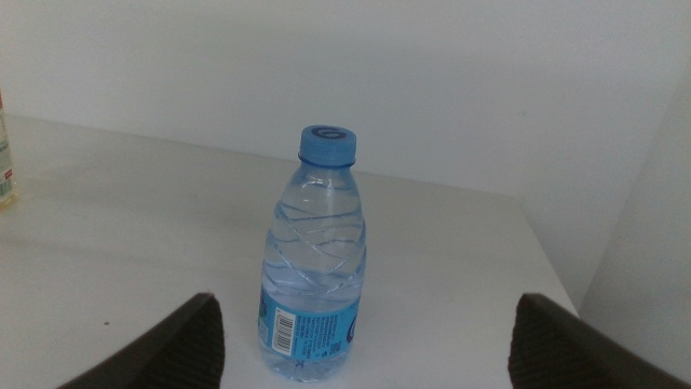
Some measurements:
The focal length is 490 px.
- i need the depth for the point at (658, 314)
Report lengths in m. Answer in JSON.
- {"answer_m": 0.561}
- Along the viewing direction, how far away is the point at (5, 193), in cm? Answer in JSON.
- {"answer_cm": 45.6}
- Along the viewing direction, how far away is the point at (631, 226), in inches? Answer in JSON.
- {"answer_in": 25.1}
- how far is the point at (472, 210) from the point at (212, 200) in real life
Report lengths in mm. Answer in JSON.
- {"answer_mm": 309}
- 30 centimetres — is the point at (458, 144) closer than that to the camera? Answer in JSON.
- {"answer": false}
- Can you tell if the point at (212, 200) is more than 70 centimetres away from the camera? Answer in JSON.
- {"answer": false}
